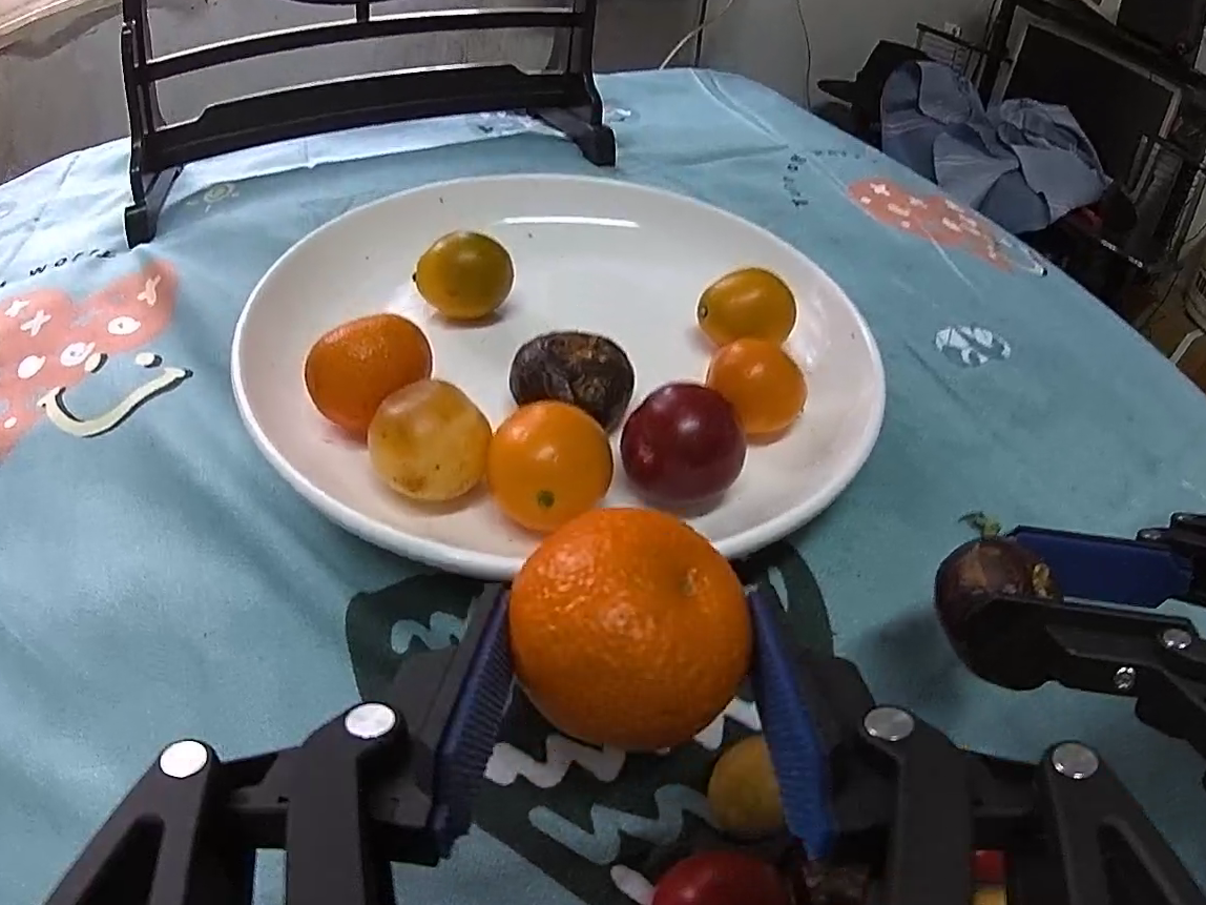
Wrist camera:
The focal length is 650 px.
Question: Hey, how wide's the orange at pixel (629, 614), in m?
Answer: I'd put it at 0.042 m.

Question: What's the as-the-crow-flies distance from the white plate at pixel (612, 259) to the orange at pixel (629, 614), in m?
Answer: Around 0.258 m.

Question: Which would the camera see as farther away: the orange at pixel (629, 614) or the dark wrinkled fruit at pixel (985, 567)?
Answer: The dark wrinkled fruit is further away.

